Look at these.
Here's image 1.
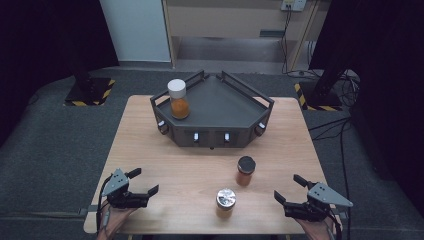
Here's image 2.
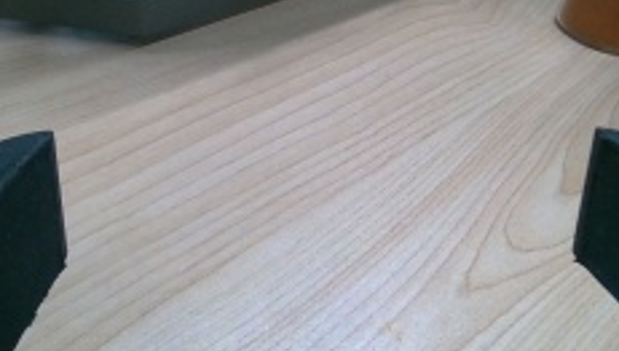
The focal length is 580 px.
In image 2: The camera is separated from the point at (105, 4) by nine inches.
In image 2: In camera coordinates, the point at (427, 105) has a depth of nine inches.
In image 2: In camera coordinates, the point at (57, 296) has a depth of six inches.
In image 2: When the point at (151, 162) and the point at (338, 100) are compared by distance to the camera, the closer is the point at (151, 162).
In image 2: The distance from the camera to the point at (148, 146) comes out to eight inches.
